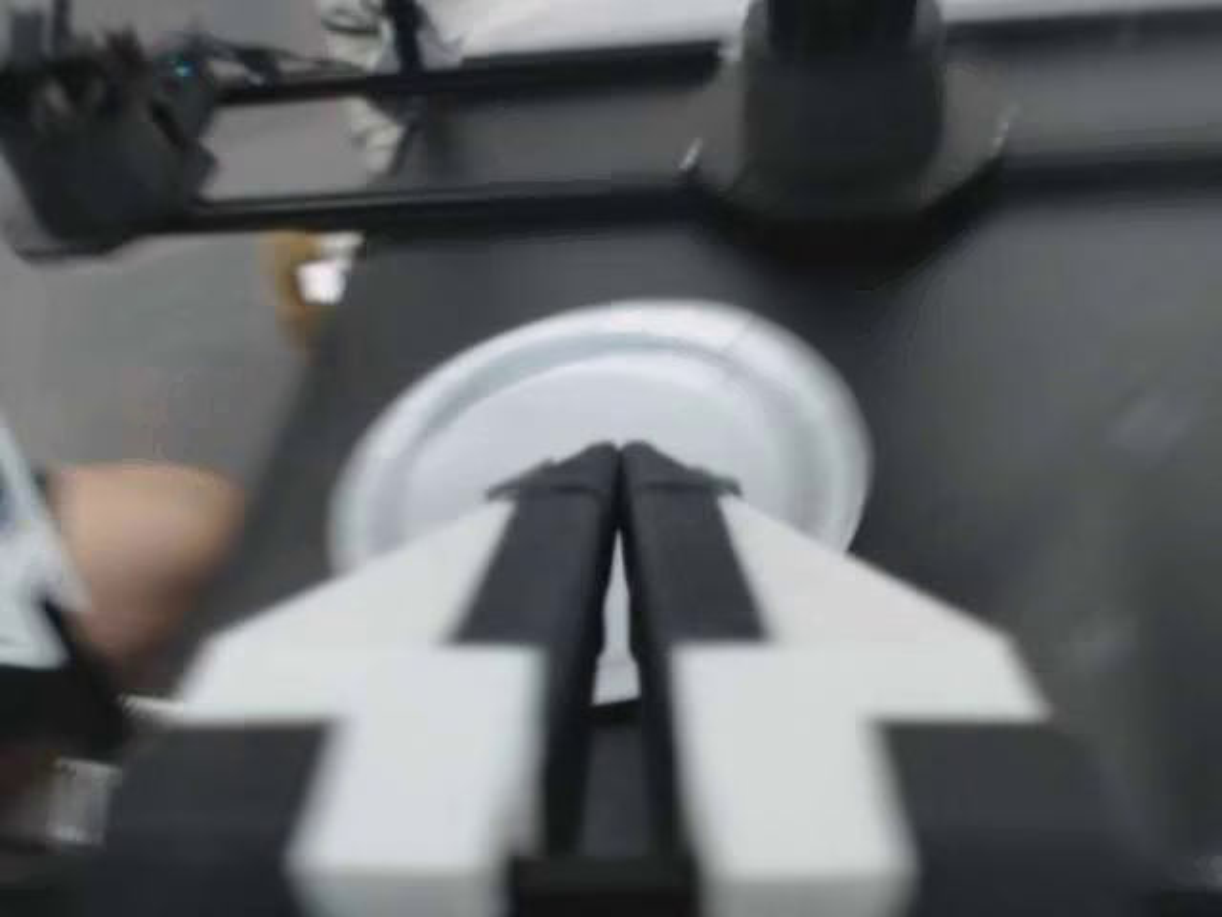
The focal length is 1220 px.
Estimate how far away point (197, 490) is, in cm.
65.7
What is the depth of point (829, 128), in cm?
72.6
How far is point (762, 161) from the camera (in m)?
0.763
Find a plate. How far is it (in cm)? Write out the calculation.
Pixel: (701, 381)
Opposite edges: (359, 441), (860, 418)
Size in the image = √((860 − 359)² + (441 − 418)²) = 502 px
Physical size ≈ 27.2 cm
Distance from the camera = focal length × physical size / size in the image = 1220 × 27.2 / 502 = 66.1 cm
